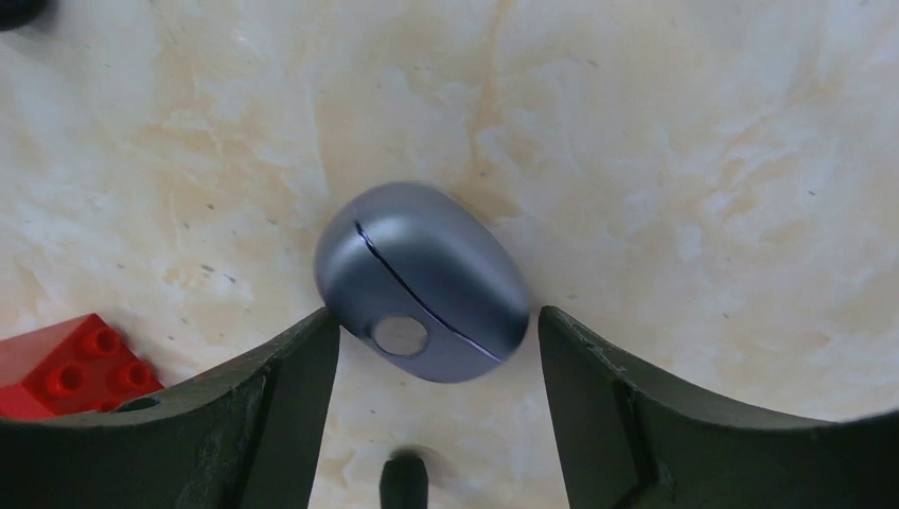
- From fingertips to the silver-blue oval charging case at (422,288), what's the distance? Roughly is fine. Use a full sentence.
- From the fingertips, the distance to the silver-blue oval charging case comes to 4 cm.
